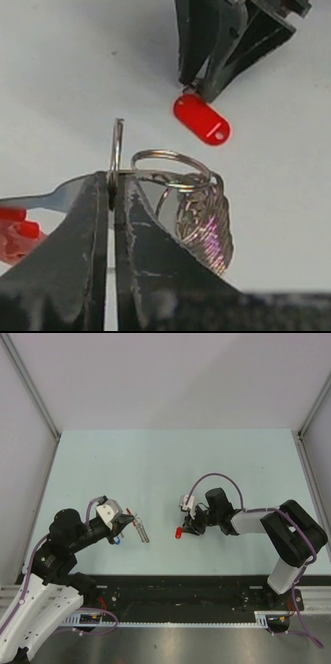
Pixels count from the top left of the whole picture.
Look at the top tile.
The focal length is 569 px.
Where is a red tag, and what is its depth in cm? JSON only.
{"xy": [201, 118], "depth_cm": 41.6}
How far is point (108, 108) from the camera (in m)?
0.433
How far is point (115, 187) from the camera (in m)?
0.136
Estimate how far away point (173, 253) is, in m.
0.095
